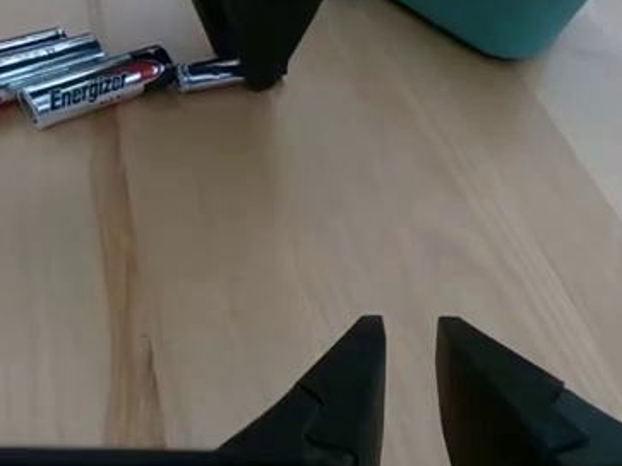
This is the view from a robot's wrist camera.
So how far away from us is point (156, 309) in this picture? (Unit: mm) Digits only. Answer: 159
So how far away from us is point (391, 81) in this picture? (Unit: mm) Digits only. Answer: 242
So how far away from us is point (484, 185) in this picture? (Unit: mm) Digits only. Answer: 216
